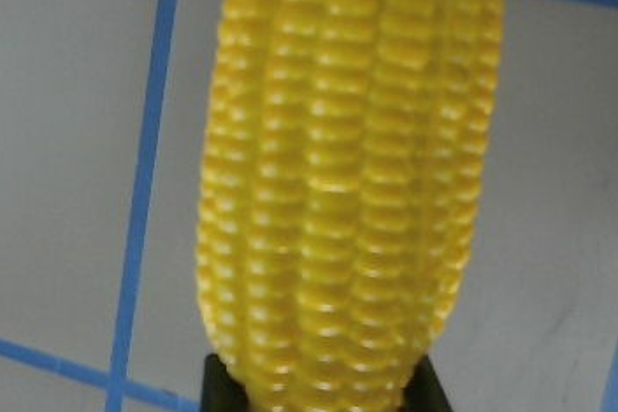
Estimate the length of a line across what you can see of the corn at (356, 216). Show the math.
True span: about 4.5 cm
Endpoints: (200, 196), (471, 232)
Apparent span = sqrt((471 - 200)^2 + (232 - 196)^2) = 273 px
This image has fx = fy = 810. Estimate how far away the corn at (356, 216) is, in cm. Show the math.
Depth = focal length * true span / apparent span = 810 * 4.5 / 273 = 13.4 cm
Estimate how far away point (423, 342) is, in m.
0.132
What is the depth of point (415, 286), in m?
0.129
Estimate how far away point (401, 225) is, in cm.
12.5
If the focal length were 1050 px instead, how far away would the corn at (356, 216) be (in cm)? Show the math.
Depth = focal length * true span / apparent span = 1050 * 4.5 / 273 = 17.3 cm
